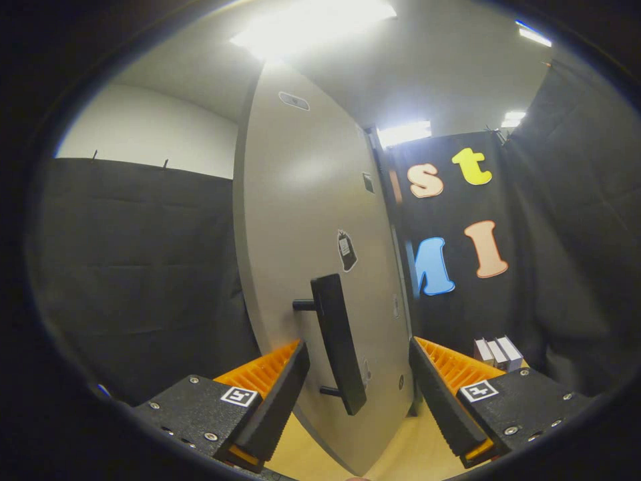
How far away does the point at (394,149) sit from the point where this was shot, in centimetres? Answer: 110.2
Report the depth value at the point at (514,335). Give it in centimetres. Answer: 55.6
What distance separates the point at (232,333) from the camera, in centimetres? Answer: 108.3
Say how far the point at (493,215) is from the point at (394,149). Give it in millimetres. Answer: 683
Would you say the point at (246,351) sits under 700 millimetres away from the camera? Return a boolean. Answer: False
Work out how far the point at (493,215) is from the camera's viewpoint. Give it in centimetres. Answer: 73.0
